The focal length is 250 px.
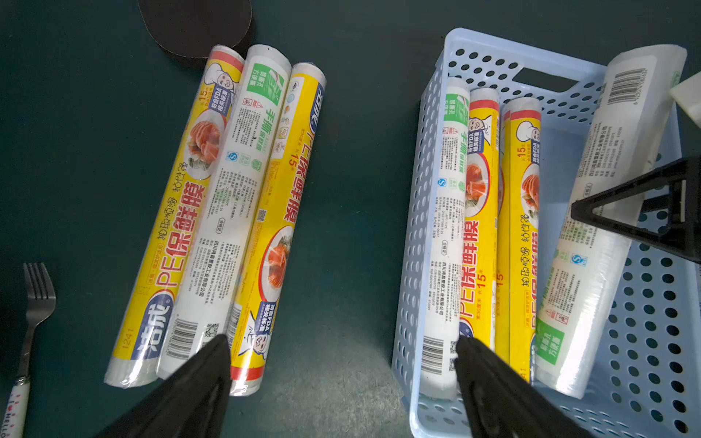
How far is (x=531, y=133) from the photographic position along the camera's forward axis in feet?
0.86

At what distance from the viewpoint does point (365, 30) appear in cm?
31.8

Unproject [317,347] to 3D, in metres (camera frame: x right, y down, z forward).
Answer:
(-0.031, 0.128, 0.250)

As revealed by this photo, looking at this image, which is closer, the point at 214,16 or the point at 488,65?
the point at 488,65

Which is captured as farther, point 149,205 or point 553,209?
point 553,209

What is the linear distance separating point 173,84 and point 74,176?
135 millimetres

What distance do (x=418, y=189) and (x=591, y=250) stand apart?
154 millimetres

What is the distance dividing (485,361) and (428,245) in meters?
0.12

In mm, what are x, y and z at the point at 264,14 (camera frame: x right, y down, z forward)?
(-104, -234, 307)

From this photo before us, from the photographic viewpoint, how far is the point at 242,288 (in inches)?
8.58

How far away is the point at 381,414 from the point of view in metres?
0.25

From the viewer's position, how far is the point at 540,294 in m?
0.28

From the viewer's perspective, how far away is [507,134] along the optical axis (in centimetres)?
27.2

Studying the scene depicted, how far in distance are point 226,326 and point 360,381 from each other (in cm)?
14.2

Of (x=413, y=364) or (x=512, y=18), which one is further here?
(x=512, y=18)

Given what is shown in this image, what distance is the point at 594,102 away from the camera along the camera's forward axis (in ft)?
0.90

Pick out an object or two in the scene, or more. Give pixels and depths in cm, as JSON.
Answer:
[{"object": "light-blue basket", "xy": [417, 227], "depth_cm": 23.5}]

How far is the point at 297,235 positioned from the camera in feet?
0.88
